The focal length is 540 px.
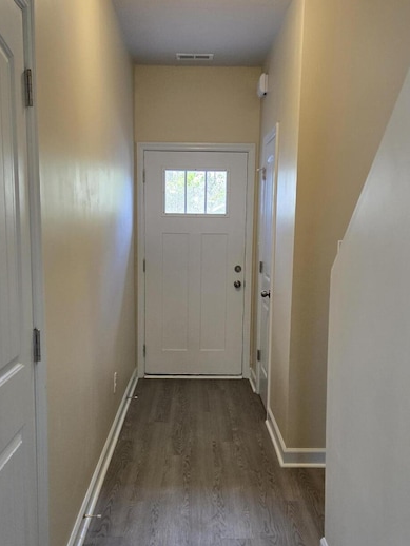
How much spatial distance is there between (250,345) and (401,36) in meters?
2.72

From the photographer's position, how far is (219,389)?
4.51 meters

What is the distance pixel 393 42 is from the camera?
3.02m

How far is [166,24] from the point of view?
3.65m

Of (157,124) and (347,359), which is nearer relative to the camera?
(347,359)

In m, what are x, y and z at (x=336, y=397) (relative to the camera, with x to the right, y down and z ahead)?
(0.50, 0.47, 2.01)

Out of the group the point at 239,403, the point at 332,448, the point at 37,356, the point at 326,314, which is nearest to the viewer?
the point at 37,356

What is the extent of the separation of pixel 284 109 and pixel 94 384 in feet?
6.90

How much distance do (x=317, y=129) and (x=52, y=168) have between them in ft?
5.56

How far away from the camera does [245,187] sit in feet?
15.5

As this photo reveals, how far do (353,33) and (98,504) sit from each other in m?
2.81

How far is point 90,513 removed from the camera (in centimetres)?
245

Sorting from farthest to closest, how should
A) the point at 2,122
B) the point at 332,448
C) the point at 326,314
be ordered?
1. the point at 326,314
2. the point at 332,448
3. the point at 2,122

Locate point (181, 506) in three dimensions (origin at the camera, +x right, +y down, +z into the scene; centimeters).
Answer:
(-12, 116, 259)

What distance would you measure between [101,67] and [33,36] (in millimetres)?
1368

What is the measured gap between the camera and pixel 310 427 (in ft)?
10.3

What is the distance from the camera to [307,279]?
311 centimetres

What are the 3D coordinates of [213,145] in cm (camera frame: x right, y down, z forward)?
(7, -107, 464)

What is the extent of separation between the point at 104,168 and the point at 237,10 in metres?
1.32

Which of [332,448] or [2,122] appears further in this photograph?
[332,448]

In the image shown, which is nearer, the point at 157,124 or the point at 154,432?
the point at 154,432

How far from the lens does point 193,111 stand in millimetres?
4633

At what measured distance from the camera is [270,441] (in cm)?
345
